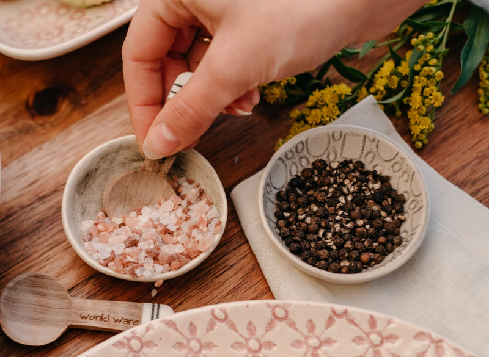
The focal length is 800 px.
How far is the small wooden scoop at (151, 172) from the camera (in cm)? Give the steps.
Endpoints: (192, 73), (103, 211)
True size ~ 8.0 cm
Size in pixels = sqrt((192 - 103)**2 + (211 - 73)**2) = 164 px
Distance = focal length * true size / size in pixels = 800 * 8.0 / 164 = 39.0 cm
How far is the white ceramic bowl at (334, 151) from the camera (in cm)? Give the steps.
Endpoints: (258, 203), (428, 203)
True size ~ 8.3 cm
Size in pixels = 428 - 258 = 170 px
Distance = focal length * true size / size in pixels = 800 * 8.3 / 170 = 39.1 cm
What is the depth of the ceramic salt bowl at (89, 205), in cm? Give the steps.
Endpoints: (60, 208), (228, 209)
True size ~ 8.2 cm
Size in pixels = sqrt((228 - 60)**2 + (209 - 208)**2) = 168 px
Distance = focal length * true size / size in pixels = 800 * 8.2 / 168 = 39.0 cm
